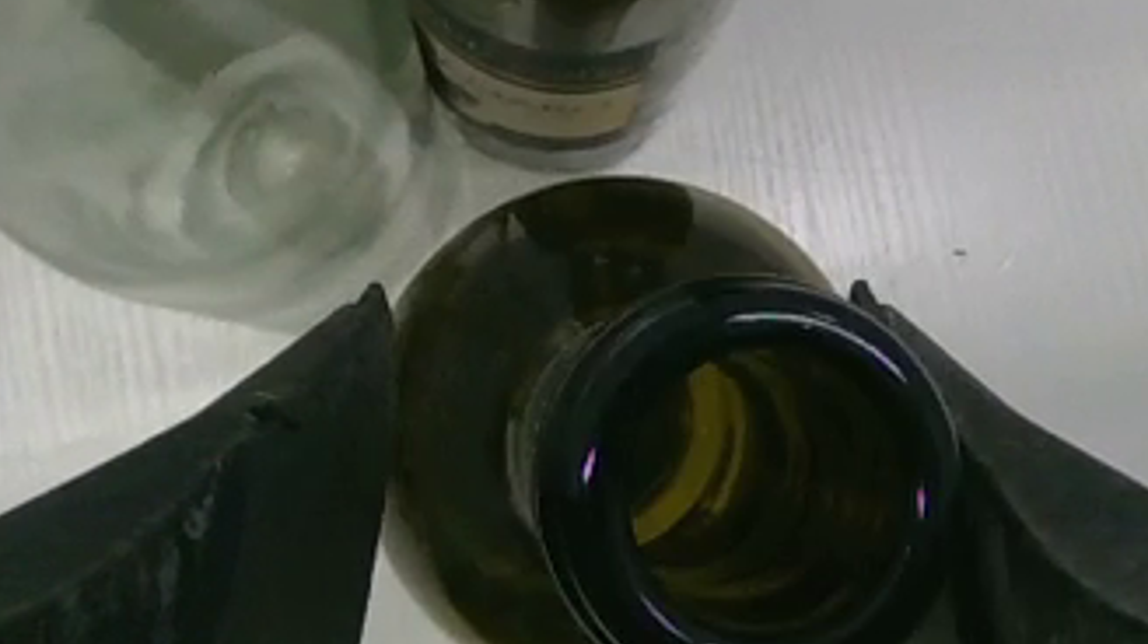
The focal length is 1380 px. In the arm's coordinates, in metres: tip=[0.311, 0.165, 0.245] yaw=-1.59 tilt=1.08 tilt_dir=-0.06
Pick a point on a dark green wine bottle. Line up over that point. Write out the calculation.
Dark green wine bottle: pixel (596, 502)
Where the gripper would land: (618, 343)
Gap right in the image ≈ -0.004 m
Gap up in the image ≈ -0.015 m
Image right, in the arm's axes = (cos(yaw), sin(yaw)) = (cos(-1.59), sin(-1.59)) = (-0.019, -1.000)
Image up, in the arm's axes = (-sin(yaw), cos(yaw)) = (1.000, -0.019)
Move = gap right × image right + gap up × image up = -0.004 × (-0.019, -1.000) + (-0.015) × (1.000, -0.019) = (-0.015, 0.004) m
Goal = tip + move = (0.311, 0.165) + (-0.015, 0.004) = (0.296, 0.169) m
Distance to move = √((-0.015)² + 0.004²) = 0.016 m
Lined up before moving (within 0.02 m)? 0.016 < 0.02, so yes
